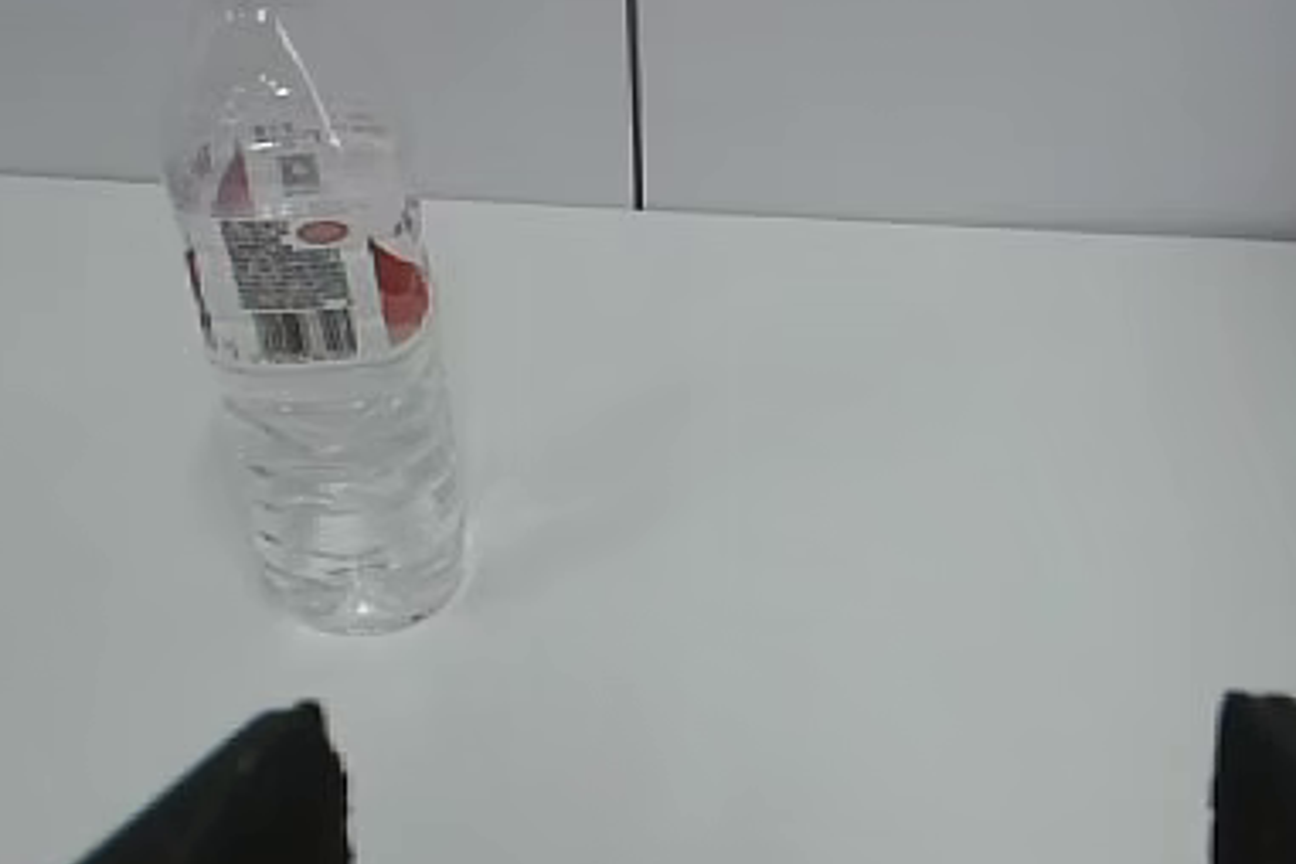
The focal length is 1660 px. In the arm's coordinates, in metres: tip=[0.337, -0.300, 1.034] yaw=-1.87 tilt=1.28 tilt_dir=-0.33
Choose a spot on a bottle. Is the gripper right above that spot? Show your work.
Bottle: at (294, 202)
Going straight down, the gripper lands: below the picture
Gap right in the picture ≈ -0.103 m
Gap up in the picture ≈ 0.299 m
Picture right, in the arm's axes = (cos(yaw), sin(yaw)) = (cos(-1.87), sin(-1.87)) = (-0.295, -0.956)
Picture up, in the arm's axes = (-sin(yaw), cos(yaw)) = (0.956, -0.295)
Move = gap right × picture right + gap up × picture up = -0.103 × (-0.295, -0.956) + 0.299 × (0.956, -0.295) = (0.316, 0.010) m
Goal = tip + move = (0.337, -0.300) + (0.316, 0.010) = (0.653, -0.290) m
Length of the move = √(0.316² + 0.010²) = 0.316 m
Lined up (within 0.02 m)? 0.316 ≥ 0.02, so no
